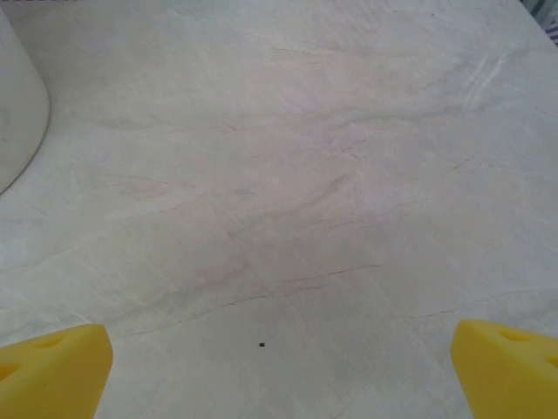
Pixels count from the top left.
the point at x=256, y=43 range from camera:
325 mm.
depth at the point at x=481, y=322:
86 mm.
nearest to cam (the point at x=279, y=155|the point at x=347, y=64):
The point at x=279, y=155.
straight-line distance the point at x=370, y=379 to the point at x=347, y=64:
261 mm.
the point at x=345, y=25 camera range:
345 mm.
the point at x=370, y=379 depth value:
178 mm.
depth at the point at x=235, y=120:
272 mm.
